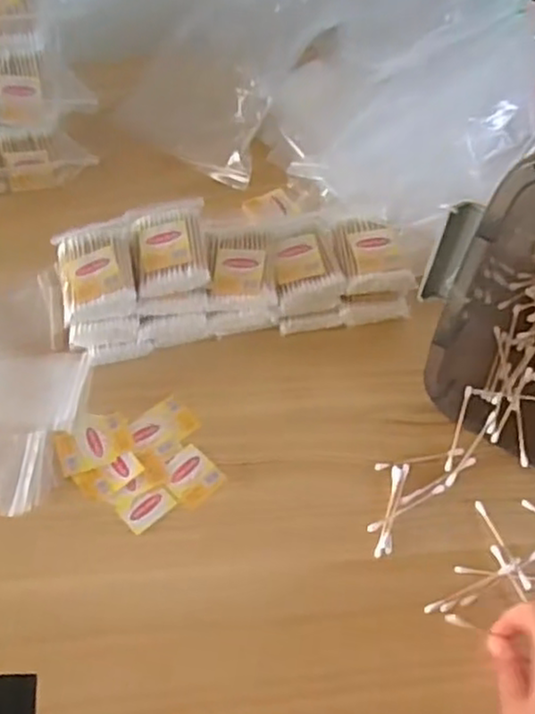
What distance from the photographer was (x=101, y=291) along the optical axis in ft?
1.789

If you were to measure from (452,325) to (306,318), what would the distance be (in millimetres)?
134

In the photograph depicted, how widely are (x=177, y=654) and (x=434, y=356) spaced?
0.282 m

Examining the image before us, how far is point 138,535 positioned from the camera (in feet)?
1.708

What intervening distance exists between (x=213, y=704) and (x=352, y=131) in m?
0.500

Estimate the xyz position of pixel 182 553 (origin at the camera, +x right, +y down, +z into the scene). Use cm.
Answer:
(-6.1, 14.2, 50.9)

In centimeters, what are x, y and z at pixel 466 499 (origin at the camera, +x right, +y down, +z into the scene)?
(14.9, 10.8, 53.8)

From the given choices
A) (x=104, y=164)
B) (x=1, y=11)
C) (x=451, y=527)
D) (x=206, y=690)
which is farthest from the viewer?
(x=104, y=164)

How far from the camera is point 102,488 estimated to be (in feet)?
1.765

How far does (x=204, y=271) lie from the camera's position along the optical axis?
1.810ft

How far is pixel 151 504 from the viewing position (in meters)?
0.533

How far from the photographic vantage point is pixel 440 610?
1.625 feet

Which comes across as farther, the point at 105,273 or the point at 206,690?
the point at 105,273

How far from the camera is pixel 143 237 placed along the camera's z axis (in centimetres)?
57.0

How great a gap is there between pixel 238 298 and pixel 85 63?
1.161 feet

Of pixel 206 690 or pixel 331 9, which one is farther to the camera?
pixel 331 9

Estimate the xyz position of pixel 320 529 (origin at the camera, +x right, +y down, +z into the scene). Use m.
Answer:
(0.039, 0.126, 0.521)

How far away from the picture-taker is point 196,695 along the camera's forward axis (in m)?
0.464

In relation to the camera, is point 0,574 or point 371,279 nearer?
point 0,574

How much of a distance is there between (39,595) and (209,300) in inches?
9.93

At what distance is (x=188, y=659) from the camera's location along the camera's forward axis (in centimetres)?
47.2

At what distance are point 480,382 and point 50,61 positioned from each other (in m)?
0.460

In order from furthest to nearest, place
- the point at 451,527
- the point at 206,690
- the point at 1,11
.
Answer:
the point at 1,11
the point at 451,527
the point at 206,690
